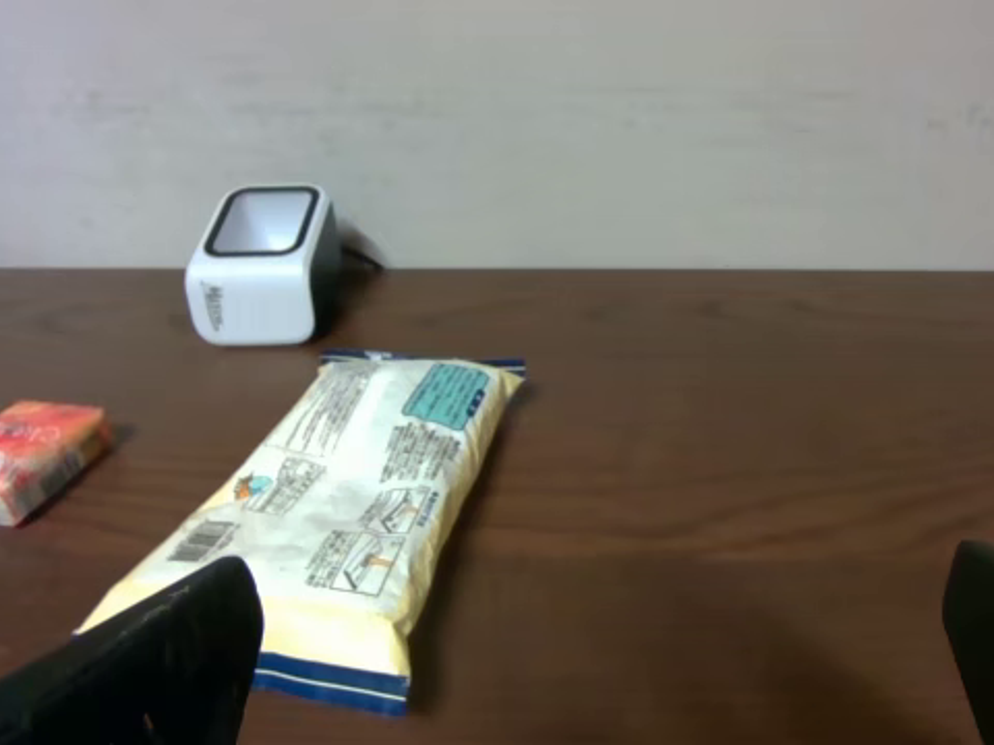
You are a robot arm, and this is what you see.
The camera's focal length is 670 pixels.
> Which horizontal direction in the camera image points from the red-orange packet located at x=5, y=468 toward the white barcode scanner located at x=261, y=270: left or right?
right
> If a bug swapped left and right in a detector, which object would it wrongly call the right one, the red-orange packet located at x=5, y=468 or the white barcode scanner located at x=261, y=270?
the red-orange packet
